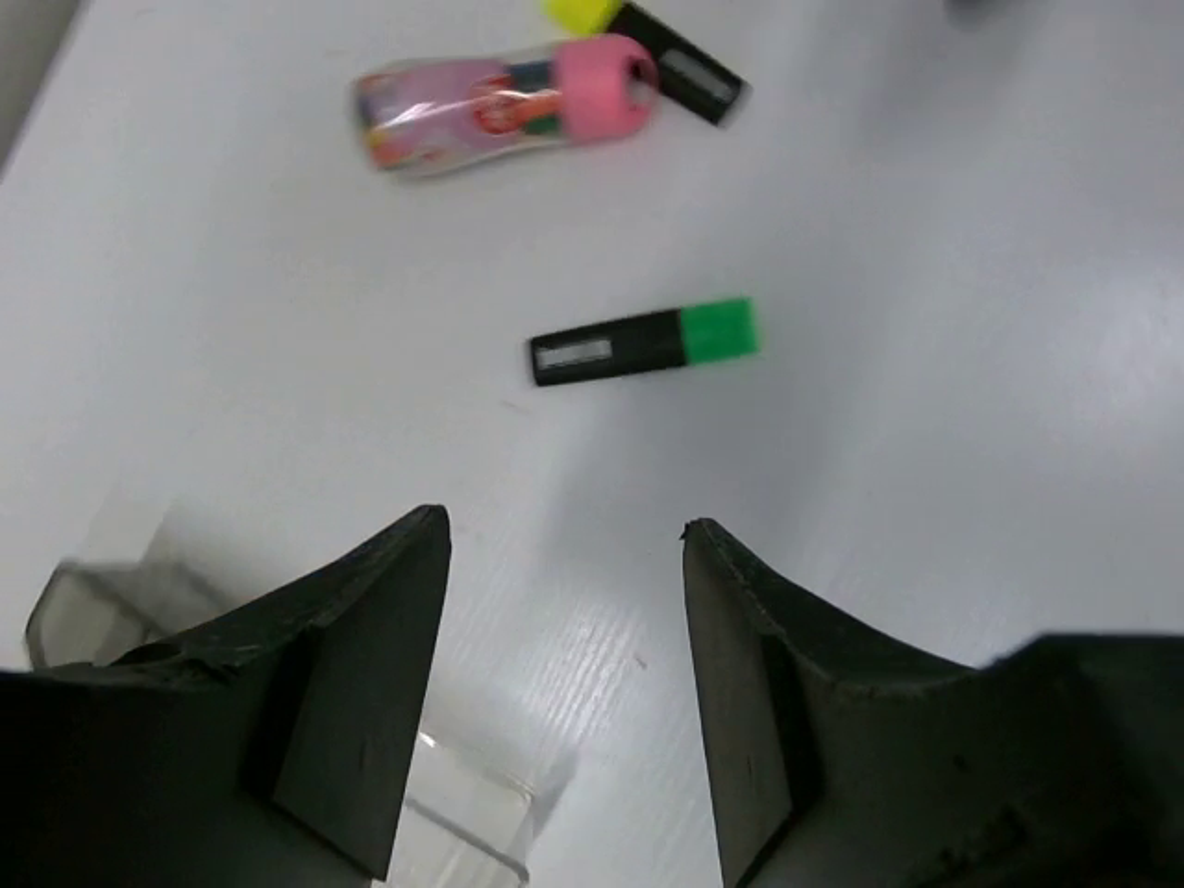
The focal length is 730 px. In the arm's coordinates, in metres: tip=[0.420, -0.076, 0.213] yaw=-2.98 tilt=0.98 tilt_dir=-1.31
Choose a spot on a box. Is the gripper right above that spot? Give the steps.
Box: at (93, 592)
Going straight down, the gripper lands at: (637, 524)
Offset right in the picture ≈ -0.243 m
Offset up in the picture ≈ -0.034 m
Picture right, in the arm's axes = (cos(yaw), sin(yaw)) = (cos(-2.98), sin(-2.98)) = (-0.987, -0.161)
Picture up, in the arm's axes = (-sin(yaw), cos(yaw)) = (0.161, -0.987)
Move = offset right × picture right + offset up × picture up = -0.243 × (-0.987, -0.161) + (-0.034) × (0.161, -0.987) = (0.234, 0.073) m
Goal = tip + move = (0.420, -0.076) + (0.234, 0.073) = (0.654, -0.003) m
Distance to move = √(0.234² + 0.073²) = 0.245 m
Lined up (within 0.02 m)? 0.245 ≥ 0.02, so no
